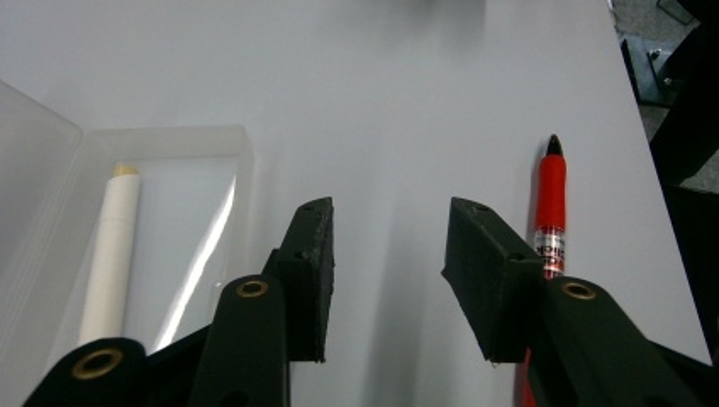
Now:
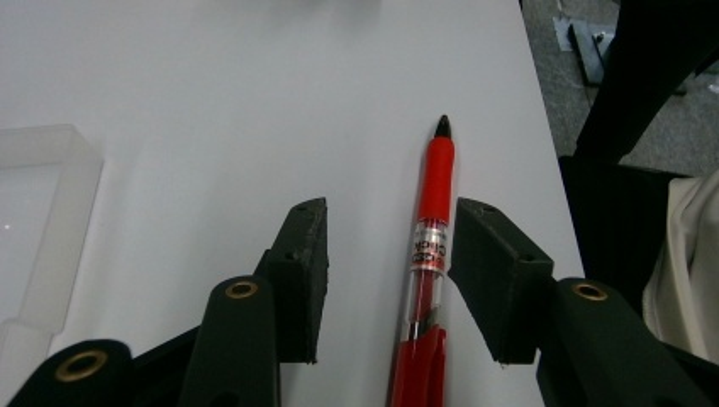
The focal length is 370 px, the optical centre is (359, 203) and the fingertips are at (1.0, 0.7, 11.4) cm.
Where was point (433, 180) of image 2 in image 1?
[548, 193]
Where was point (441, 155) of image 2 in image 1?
[555, 171]
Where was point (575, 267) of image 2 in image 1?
[679, 279]
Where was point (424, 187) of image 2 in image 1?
[540, 199]
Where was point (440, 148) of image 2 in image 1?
[553, 165]
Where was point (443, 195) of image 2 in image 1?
[560, 207]
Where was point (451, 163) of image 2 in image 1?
[564, 179]
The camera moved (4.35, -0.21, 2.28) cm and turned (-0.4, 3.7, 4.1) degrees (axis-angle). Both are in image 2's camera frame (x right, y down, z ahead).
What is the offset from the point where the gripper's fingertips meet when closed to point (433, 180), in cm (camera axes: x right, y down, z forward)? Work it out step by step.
Same point in image 1: (548, 193)
Lens distortion: small
With the camera's turn undone = (548, 193) rotated by (0.4, -3.7, -4.1) degrees = (518, 179)
Disparity in x = 518 - 433 = 85 px
Pixels from centre = 518 - 359 = 159 px
Depth = (focal length × move right - pixels from centre × move ahead) / disparity = (370 × 4.35 - 159 × 2.28) / 85 = (1609.5 - 362.52) / 85 = 1246.98 / 85 = 14.7 cm
Right of the camera = (x - centre x) × depth / focal length = (433 - 359) × 14.7 / 370 = 2.9 cm
Down from the camera = (y - centre y) × depth / focal length = (180 - 203) × 14.7 / 370 = -0.9 cm
Offset = (right, down, depth) - fingertips = (2.9, -0.9, 14.7) - (1.0, 0.7, 11.4) = (1.9, -1.6, 3.3) cm
Between the fingers? no
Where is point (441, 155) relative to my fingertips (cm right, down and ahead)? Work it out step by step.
Same point in image 1: (555, 171)
Lens distortion: small
With the camera's turn undone = (555, 171) rotated by (0.4, -3.7, -4.1) degrees = (523, 157)
Disparity in x = 523 - 441 = 82 px
Pixels from centre = 523 - 359 = 164 px
Depth = (focal length × move right - pixels from centre × move ahead) / disparity = (370 × 4.35 - 164 × 2.28) / 82 = (1609.5 - 373.92) / 82 = 1235.58 / 82 = 15.1 cm
Right of the camera = (x - centre x) × depth / focal length = (441 - 359) × 15.1 / 370 = 3.3 cm
Down from the camera = (y - centre y) × depth / focal length = (155 - 203) × 15.1 / 370 = -2.0 cm
Offset = (right, down, depth) - fingertips = (3.3, -2.0, 15.1) - (1.0, 0.7, 11.4) = (2.3, -2.7, 3.7) cm
Between the fingers? no
